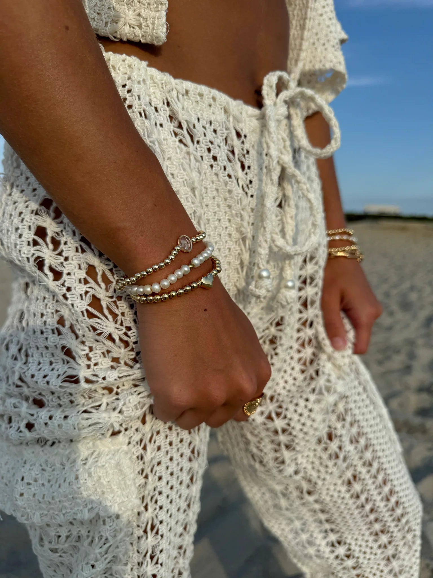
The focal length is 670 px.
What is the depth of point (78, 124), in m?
0.403
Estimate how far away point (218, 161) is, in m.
0.511
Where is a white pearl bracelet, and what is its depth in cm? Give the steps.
Location: (172, 275)
Opposite edges: (130, 294), (213, 248)
Span in the image = √((213 − 130)² + (294 − 248)²) = 95 px
Actual span ≈ 6.2 cm
Distance = focal length × actual span / span in the image = 670 × 6.2 / 95 = 43.7 cm
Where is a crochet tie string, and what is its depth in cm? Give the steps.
Location: (285, 163)
Opposite edges: (262, 296), (289, 74)
Span in the image = √((289 − 262)² + (296 − 74)²) = 224 px
Actual span ≈ 18.3 cm
Distance = focal length × actual span / span in the image = 670 × 18.3 / 224 = 54.7 cm
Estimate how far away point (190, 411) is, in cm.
45.5
